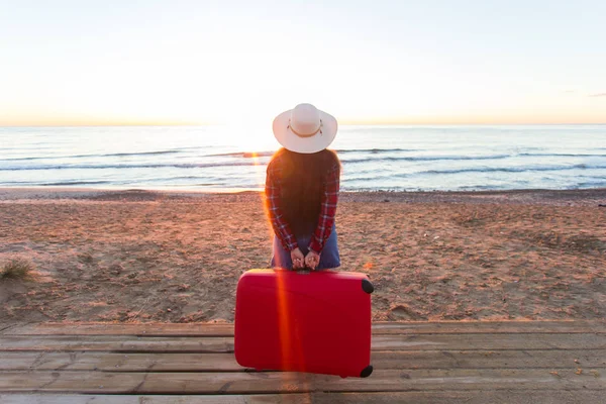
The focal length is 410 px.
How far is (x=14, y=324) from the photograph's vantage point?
3377 mm

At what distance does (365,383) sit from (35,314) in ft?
11.4

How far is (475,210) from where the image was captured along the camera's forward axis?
1109cm

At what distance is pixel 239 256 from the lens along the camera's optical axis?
21.6 ft

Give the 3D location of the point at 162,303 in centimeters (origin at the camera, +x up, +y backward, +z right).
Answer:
(-115, -461, -160)

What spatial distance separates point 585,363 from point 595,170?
29.1 metres

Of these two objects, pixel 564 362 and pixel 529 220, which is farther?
pixel 529 220

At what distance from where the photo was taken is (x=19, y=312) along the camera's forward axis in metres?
4.06

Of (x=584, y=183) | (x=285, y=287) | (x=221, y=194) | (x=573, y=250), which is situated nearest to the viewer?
(x=285, y=287)

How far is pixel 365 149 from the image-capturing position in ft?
144

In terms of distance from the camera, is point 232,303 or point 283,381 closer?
point 283,381

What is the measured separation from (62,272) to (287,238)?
4.29 meters

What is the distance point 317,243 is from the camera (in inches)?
99.5

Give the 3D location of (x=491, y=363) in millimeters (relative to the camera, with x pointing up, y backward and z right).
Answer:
(-1093, -2752, 1278)

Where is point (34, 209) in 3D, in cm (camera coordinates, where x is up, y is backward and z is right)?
(-21, -1121, -741)

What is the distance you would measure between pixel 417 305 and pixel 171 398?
3.02m

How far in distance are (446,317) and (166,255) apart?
14.2 ft

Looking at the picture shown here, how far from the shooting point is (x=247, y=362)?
8.03 feet

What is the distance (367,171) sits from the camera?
2659cm

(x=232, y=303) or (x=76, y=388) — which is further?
(x=232, y=303)

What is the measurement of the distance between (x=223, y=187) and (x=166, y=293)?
1567 cm

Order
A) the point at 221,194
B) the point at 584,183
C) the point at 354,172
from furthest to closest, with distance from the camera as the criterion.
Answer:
1. the point at 354,172
2. the point at 584,183
3. the point at 221,194

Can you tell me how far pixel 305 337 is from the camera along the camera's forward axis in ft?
7.81
